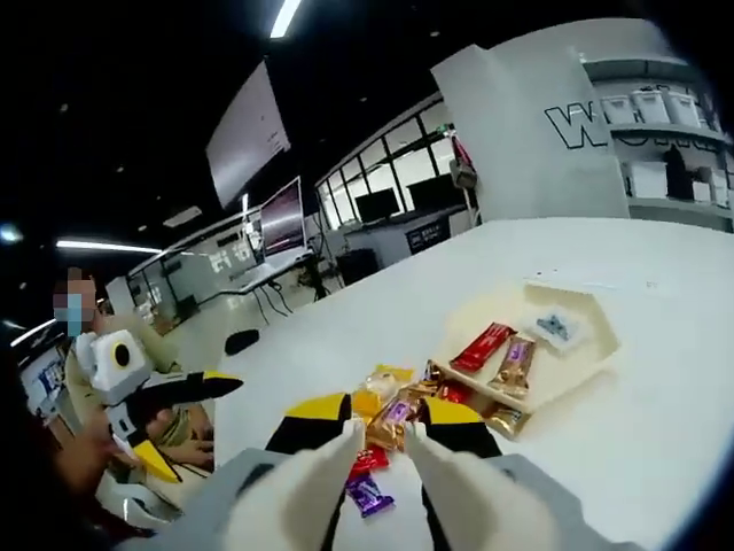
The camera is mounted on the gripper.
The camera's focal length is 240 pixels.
The range offset of pixel x=237, y=237 beyond pixel x=390, y=327 is 15.1 feet.
Ranking pixel x=376, y=238 and pixel x=330, y=193 by depth, the farther comes out as pixel x=330, y=193.
Of the two, pixel x=523, y=222 and pixel x=564, y=247, the farther is pixel x=523, y=222.
The camera's distance to pixel x=554, y=138 comes out to 5.3 feet.
